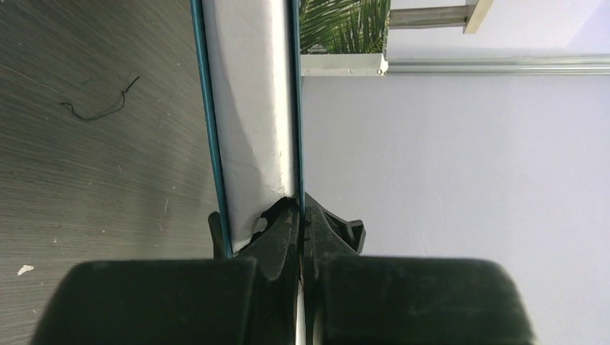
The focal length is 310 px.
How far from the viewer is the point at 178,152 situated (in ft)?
1.298

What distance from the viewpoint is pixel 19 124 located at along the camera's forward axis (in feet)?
0.750

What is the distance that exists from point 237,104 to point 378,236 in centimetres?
62.6

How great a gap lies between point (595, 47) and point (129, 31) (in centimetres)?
81.1

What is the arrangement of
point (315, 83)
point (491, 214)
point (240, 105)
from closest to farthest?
point (240, 105) < point (491, 214) < point (315, 83)

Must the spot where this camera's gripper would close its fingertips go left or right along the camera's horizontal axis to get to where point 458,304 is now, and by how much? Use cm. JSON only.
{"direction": "right", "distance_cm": 1.8}

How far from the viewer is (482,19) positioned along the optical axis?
0.361 meters

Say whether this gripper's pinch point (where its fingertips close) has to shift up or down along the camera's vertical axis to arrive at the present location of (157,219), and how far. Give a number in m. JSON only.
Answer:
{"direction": "down", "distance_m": 0.036}

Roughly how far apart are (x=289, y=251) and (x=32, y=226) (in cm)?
26.0

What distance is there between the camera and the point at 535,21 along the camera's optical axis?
0.569 meters

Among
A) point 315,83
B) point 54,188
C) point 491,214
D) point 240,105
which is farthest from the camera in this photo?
point 315,83

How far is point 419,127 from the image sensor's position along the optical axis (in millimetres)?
725

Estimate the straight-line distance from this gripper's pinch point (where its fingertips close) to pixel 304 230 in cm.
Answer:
3.9

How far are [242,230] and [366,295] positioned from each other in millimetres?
104

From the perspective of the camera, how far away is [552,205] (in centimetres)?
61.5

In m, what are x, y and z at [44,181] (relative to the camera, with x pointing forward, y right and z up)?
(0.247, -0.210, -0.006)

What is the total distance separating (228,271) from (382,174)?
0.710 metres

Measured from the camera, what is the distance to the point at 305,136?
31.14 inches

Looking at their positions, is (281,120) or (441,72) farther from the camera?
(441,72)

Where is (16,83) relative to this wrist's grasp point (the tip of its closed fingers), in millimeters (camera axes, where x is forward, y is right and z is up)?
(75, -208, 84)

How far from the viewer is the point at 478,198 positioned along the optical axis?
65.3 centimetres

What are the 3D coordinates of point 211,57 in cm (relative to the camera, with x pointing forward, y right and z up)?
(10.4, -3.2, 3.9)

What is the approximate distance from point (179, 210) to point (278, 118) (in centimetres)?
33.7

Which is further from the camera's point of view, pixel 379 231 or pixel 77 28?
pixel 379 231

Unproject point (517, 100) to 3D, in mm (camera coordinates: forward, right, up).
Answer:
(684, 473, 164)

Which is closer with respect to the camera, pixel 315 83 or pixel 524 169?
pixel 524 169

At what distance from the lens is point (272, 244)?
0.094 metres
